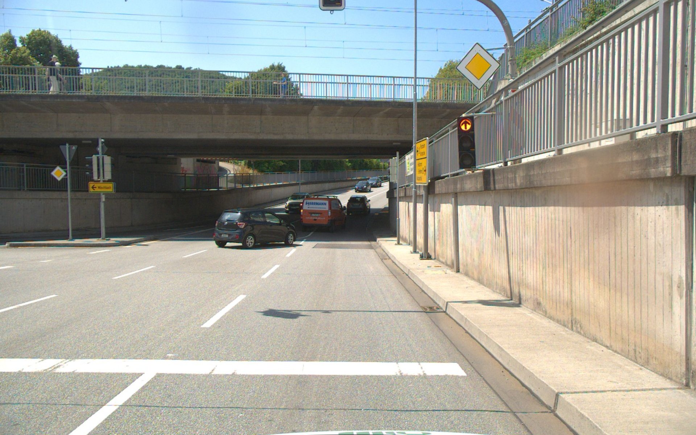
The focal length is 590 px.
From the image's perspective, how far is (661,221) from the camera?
5.04m

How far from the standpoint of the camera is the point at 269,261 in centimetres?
1760

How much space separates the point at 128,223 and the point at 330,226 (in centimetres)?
1220

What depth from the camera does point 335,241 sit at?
88.7 ft

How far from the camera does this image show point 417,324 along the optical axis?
8278mm

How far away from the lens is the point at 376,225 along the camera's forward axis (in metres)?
37.8

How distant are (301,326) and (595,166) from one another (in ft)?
13.7

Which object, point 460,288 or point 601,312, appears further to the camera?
point 460,288

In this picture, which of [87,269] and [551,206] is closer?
[551,206]

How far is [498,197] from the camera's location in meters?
10.2

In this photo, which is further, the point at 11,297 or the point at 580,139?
the point at 11,297

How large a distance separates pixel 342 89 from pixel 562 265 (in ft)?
75.6

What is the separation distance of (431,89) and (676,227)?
26.2 meters

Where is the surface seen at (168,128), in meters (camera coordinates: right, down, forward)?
(-9.59, -4.22, 30.21)

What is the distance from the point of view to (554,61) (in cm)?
785

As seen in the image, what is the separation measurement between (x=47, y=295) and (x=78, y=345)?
440 cm

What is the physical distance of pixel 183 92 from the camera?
1221 inches

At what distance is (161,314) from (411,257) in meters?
10.4

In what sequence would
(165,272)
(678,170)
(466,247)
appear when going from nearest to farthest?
(678,170) → (466,247) → (165,272)

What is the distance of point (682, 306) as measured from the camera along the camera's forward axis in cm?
479

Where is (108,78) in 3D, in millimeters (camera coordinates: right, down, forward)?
(-12693, -6667, 30244)

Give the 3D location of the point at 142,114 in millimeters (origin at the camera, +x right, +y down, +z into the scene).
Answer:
(-10777, -4851, 29869)

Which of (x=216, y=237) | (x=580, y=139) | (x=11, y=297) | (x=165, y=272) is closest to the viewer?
(x=580, y=139)
